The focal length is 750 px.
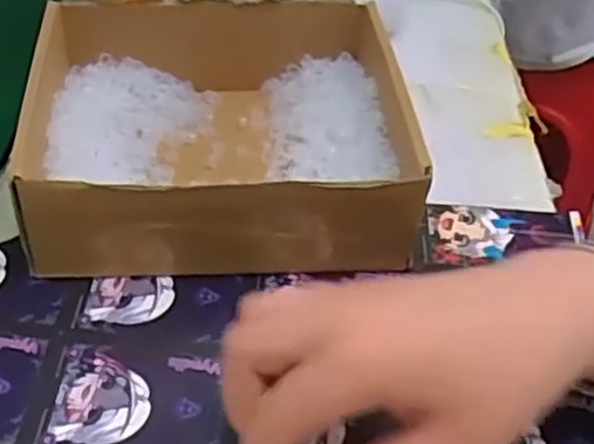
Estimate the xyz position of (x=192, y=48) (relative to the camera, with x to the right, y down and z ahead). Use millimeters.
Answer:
(-69, -114, 491)

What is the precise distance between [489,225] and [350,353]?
0.682 feet

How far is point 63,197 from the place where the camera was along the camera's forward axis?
354 mm

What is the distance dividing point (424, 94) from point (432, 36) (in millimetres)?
62

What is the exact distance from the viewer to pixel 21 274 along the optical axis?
0.397 m

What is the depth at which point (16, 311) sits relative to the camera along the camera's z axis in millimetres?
381

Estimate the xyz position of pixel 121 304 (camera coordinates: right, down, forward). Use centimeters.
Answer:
(-9.2, 4.3, 39.2)

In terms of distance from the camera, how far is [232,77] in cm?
51.3

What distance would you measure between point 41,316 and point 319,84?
0.225 m

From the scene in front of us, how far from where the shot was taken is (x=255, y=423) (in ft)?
0.942

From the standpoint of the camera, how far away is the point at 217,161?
465 millimetres

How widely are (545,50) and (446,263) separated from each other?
2.171 ft

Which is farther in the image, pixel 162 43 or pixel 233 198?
pixel 162 43

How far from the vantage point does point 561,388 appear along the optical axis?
277mm

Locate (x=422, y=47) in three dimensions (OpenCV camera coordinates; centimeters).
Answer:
(9.1, -12.7, 55.4)

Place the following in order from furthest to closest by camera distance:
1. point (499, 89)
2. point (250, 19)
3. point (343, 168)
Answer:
1. point (499, 89)
2. point (250, 19)
3. point (343, 168)

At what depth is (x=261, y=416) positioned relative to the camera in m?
0.285

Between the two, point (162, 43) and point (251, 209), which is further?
point (162, 43)

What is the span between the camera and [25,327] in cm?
37.5

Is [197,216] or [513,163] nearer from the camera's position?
[197,216]

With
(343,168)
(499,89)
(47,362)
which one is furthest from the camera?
(499,89)

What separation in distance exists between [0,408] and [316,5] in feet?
0.986

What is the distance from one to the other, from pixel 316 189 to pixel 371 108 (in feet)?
0.347
